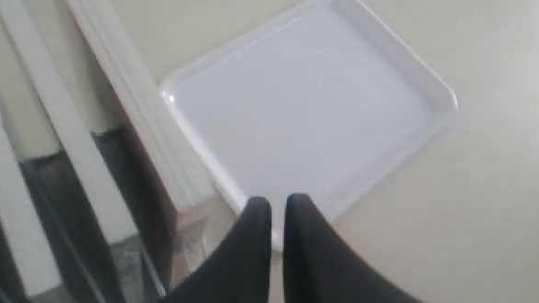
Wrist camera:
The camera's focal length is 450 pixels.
L/R offset to the tray at (307,104) from the tips?
(1) 0.03 m right
(2) 0.03 m left

(1)

The tray at (307,104) — how far ahead of the fingertips along the approach axis?
(1) 0.32 m
(2) 0.15 m
(3) 0.11 m
(4) 0.22 m

(1)

